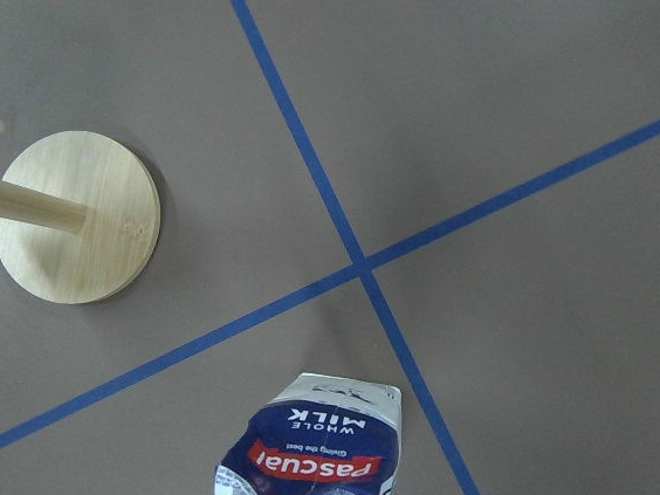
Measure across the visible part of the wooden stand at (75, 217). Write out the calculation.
Physical size ≈ 12.5 cm
Endpoints: (38, 142), (113, 293)
Apparent size = √((113 - 38)² + (293 - 142)²) = 169 px
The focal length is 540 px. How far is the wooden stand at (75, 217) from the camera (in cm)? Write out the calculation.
Depth = focal length · physical size / apparent size = 540 · 12.5 / 169 = 39.9 cm
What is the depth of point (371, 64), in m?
0.394
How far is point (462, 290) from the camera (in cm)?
38.4
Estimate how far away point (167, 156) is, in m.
0.404
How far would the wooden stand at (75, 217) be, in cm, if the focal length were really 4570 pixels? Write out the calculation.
Depth = focal length · physical size / apparent size = 4570 · 12.5 / 169 = 338.0 cm
